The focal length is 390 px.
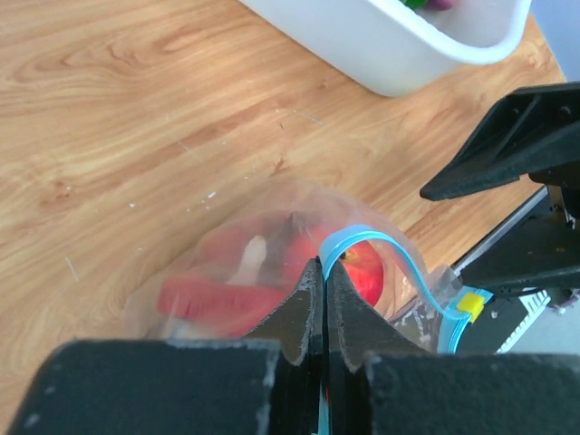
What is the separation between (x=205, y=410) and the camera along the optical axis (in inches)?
1.21

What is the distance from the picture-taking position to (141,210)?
36.6cm

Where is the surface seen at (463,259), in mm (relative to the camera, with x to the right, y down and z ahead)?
(219, 53, 474)

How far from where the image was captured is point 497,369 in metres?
0.031

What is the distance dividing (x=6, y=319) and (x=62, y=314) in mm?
37

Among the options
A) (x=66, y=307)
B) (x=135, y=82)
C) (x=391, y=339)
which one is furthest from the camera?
(x=135, y=82)

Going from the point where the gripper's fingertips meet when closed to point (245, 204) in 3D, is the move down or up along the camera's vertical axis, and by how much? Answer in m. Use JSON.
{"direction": "up", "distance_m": 0.032}

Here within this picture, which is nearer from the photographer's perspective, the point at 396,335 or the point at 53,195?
the point at 396,335

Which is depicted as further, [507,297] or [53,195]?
[507,297]

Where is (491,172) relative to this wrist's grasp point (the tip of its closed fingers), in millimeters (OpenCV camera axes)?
(85, -41, 34)

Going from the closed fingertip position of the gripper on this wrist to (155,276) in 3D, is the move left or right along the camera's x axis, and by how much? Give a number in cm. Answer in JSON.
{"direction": "left", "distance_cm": 13.2}

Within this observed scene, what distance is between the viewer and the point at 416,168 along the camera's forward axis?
0.468 m

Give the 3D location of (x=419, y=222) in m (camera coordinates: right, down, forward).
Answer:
(0.155, 0.006, 0.458)

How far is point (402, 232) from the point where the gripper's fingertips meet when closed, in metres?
0.318

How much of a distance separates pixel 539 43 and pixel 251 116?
495mm

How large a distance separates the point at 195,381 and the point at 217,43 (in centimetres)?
43.0

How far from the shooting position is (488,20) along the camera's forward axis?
1.274 feet

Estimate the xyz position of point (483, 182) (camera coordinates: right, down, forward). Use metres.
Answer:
(0.096, -0.017, 0.185)

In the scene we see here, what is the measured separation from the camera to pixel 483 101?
52.1cm

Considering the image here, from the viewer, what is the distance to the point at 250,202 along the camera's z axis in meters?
0.390

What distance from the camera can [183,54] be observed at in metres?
0.399

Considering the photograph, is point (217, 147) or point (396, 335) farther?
point (217, 147)

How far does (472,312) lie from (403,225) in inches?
10.27

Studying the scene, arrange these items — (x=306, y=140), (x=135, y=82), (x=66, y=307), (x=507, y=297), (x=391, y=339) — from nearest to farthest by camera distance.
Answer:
1. (x=391, y=339)
2. (x=66, y=307)
3. (x=135, y=82)
4. (x=306, y=140)
5. (x=507, y=297)

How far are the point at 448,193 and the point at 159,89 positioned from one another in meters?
0.302

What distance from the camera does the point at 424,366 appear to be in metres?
0.032

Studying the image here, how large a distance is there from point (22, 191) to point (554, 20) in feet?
2.574
